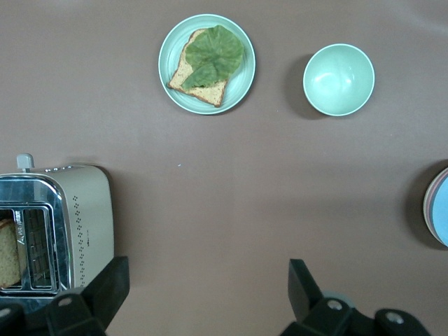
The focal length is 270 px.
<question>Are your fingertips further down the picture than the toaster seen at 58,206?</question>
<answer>yes</answer>
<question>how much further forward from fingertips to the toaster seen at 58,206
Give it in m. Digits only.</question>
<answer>0.274</answer>
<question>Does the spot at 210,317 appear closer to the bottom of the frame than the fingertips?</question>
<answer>yes</answer>
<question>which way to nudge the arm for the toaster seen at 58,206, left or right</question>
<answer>left</answer>
